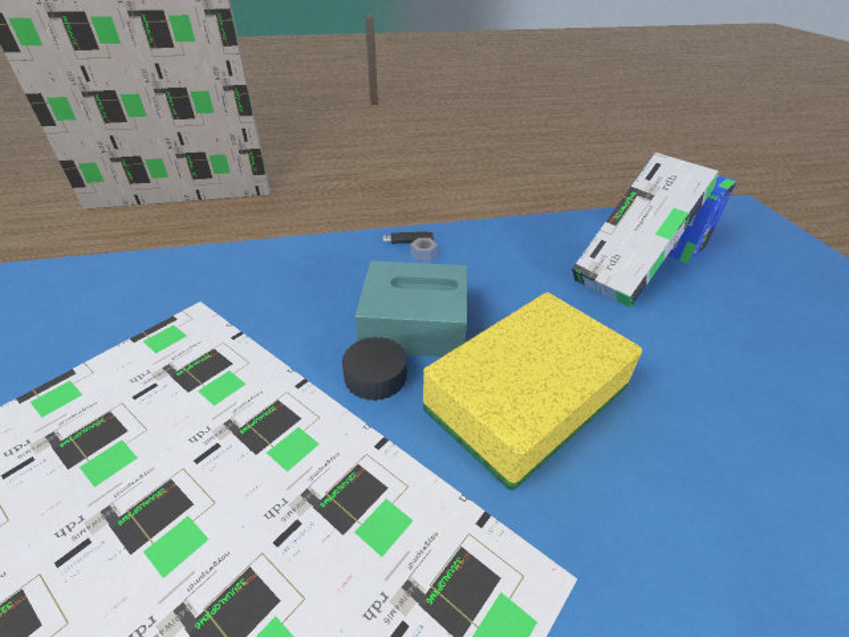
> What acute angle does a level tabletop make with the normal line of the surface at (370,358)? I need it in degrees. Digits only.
90
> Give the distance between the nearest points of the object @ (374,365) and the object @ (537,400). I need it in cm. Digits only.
2
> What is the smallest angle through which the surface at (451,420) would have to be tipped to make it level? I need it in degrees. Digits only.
89
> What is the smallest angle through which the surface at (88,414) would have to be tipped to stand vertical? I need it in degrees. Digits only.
90
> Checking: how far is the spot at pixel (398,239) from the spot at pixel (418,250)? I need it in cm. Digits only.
3
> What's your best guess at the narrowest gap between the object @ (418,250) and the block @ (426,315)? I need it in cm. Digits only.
5
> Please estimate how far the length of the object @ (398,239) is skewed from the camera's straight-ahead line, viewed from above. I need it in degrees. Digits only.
84
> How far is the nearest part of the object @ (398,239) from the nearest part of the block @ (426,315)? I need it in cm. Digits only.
7
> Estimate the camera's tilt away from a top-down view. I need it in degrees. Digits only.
49
